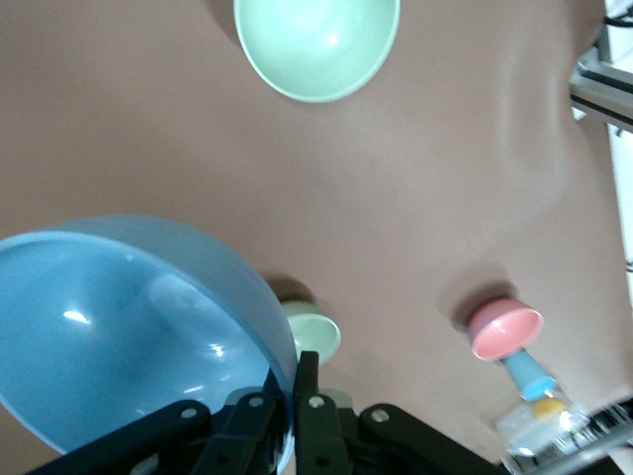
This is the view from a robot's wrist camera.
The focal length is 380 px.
Along the viewing direction, how far away is the point at x=220, y=120 (millimetres)?
About 389mm.
How far from the point at x=508, y=417 is the blue bowl at x=119, y=327 (millimetres)?
About 1184mm.
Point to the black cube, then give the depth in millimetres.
I don't see the black cube anywhere in the frame.
Find a green bowl. Give the pixel, then the depth in millimetres.
x=315, y=332, 571mm
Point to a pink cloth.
I'd need a view that shows the pink cloth, and this one doesn't.
In this picture, how far from the camera is the point at x=53, y=397 (millimetres)?
About 159mm.
